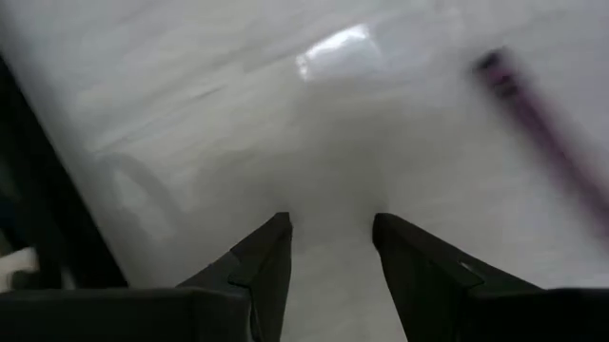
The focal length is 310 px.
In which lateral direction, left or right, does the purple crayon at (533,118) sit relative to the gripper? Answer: Horizontally, the purple crayon at (533,118) is offset from the gripper to the right.
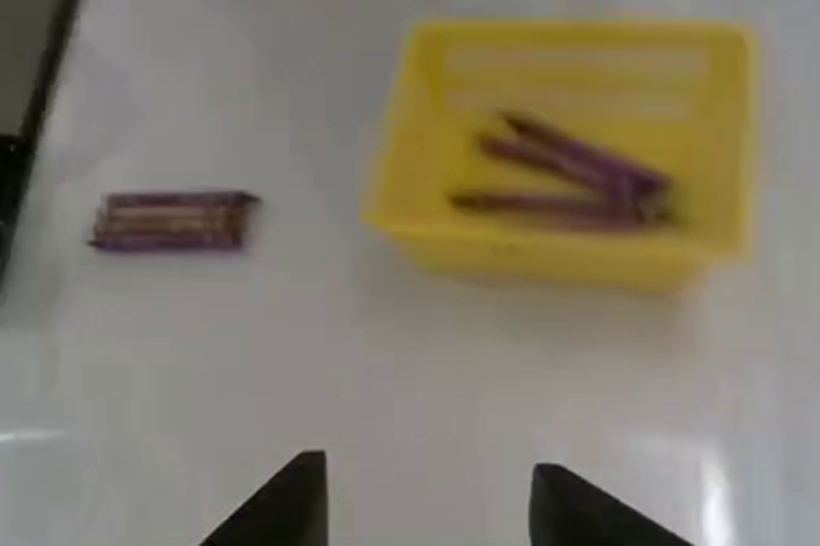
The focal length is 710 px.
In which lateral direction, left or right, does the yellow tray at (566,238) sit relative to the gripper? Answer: Horizontally, the yellow tray at (566,238) is offset from the gripper to the right.
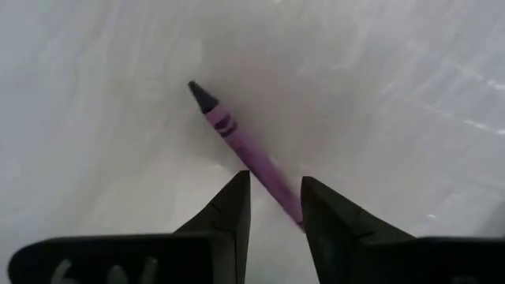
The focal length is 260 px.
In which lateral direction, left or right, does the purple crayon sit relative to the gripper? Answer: Horizontally, the purple crayon is offset from the gripper to the left.
